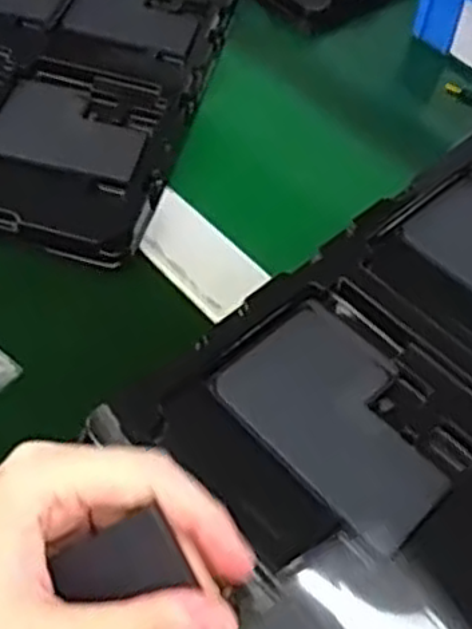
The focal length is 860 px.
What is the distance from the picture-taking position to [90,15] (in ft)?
1.83

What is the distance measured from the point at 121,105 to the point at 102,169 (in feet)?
0.18

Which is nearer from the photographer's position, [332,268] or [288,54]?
[332,268]

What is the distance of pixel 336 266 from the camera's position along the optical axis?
402mm

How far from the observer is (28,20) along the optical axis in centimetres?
54.9

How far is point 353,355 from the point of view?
380 mm

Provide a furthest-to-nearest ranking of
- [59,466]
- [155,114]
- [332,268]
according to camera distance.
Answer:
[155,114]
[332,268]
[59,466]

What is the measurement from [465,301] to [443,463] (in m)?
0.08

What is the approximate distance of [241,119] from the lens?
54.0cm

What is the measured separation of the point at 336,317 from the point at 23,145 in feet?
0.70

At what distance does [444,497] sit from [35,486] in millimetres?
157

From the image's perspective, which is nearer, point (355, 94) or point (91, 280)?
point (91, 280)

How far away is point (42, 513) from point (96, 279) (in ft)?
0.64

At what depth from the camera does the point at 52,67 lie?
51.9 centimetres

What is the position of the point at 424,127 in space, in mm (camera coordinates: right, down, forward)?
(134, -133, 615)

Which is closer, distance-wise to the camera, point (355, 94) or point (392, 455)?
point (392, 455)

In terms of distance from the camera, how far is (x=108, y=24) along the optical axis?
1.823ft

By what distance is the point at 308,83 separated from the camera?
58.5cm

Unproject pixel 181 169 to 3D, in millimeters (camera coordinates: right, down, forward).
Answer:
(-32, -84, 496)

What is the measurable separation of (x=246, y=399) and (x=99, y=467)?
9.5 cm

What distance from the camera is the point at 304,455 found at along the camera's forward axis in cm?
35.3

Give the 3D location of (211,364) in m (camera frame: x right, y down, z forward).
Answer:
(-0.011, 0.019, 0.363)

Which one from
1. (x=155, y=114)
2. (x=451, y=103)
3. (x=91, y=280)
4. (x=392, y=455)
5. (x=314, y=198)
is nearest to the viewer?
(x=392, y=455)
